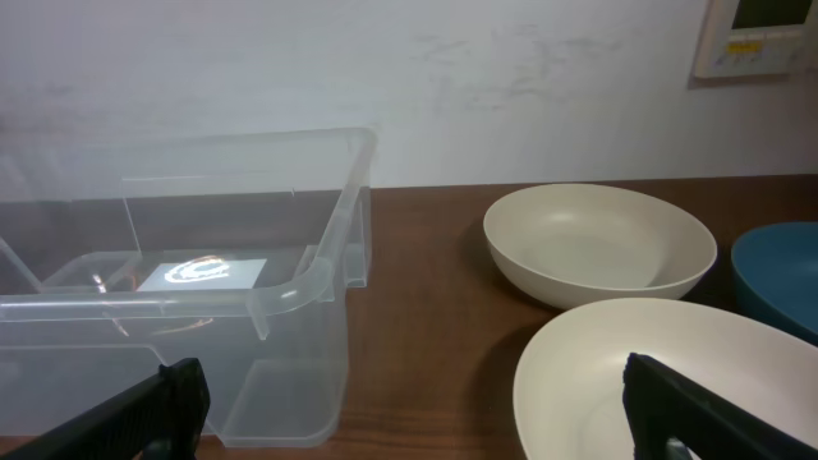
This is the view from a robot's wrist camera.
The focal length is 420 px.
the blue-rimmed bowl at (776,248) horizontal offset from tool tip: Right by 329 mm.
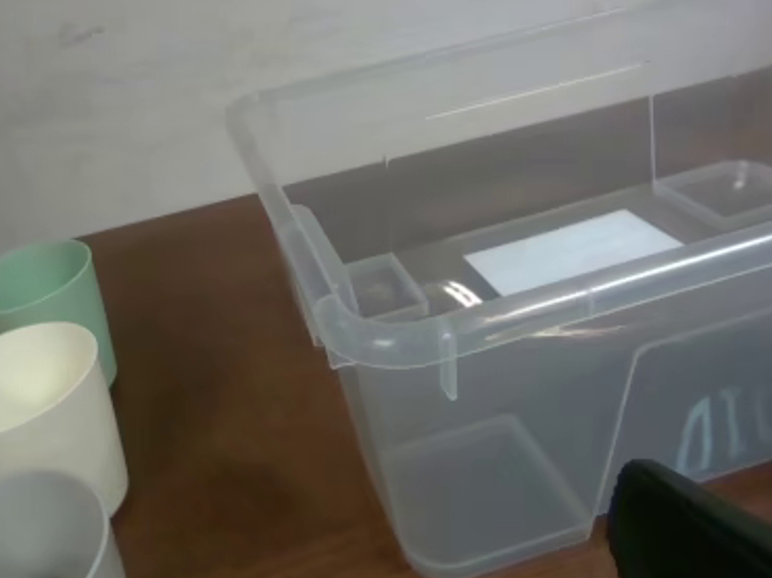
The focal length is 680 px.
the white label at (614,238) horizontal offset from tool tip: Right by 211 mm.
